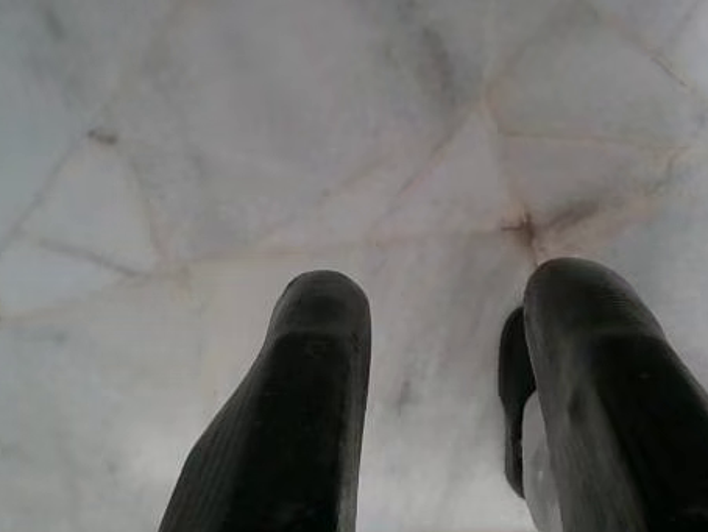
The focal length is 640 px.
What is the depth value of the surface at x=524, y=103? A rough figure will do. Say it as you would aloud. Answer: Twenty-five inches.
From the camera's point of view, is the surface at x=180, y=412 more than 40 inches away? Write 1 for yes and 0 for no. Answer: 0
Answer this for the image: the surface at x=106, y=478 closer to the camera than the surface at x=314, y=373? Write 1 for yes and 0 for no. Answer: 0
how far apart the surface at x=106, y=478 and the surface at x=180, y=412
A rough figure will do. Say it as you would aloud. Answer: Five inches.
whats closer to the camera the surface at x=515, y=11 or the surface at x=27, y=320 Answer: The surface at x=515, y=11.
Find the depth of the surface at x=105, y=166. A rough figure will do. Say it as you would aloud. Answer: Twenty-eight inches.
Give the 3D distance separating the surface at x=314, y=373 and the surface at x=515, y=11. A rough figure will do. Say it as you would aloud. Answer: Twenty-five inches.
